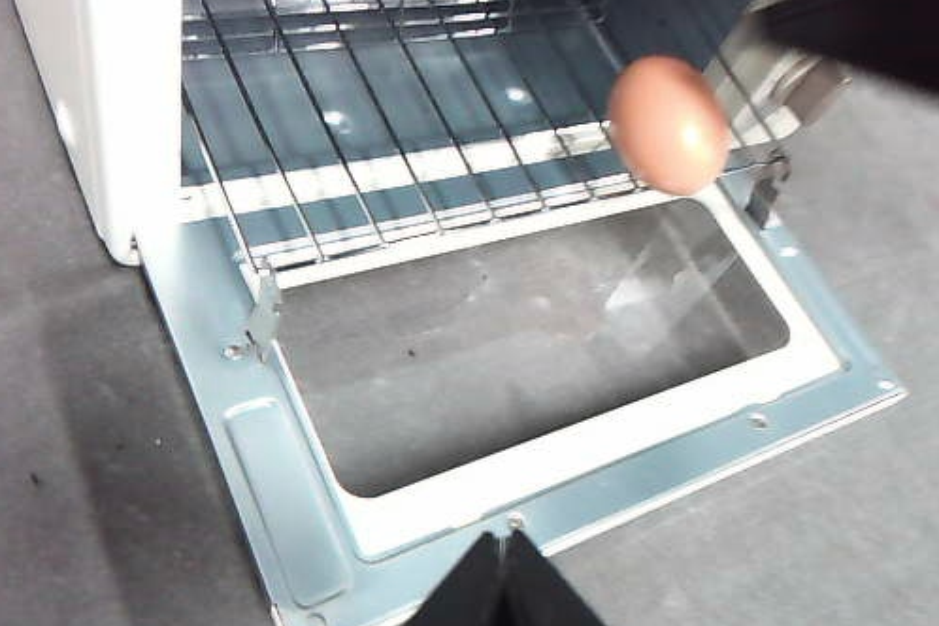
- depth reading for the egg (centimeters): 31
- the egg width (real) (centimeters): 4
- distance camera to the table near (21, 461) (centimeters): 30
